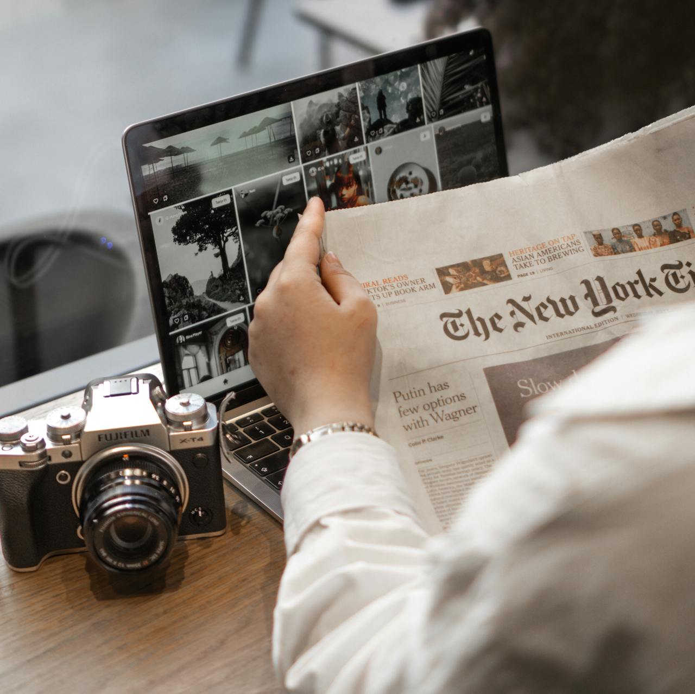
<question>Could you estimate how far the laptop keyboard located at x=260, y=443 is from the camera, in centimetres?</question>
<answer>About 86.8 centimetres from the camera.</answer>
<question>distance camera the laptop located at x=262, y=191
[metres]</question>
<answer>0.866 metres from the camera.</answer>
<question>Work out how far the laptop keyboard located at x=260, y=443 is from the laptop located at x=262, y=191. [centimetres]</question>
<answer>It's about 19.1 centimetres.</answer>
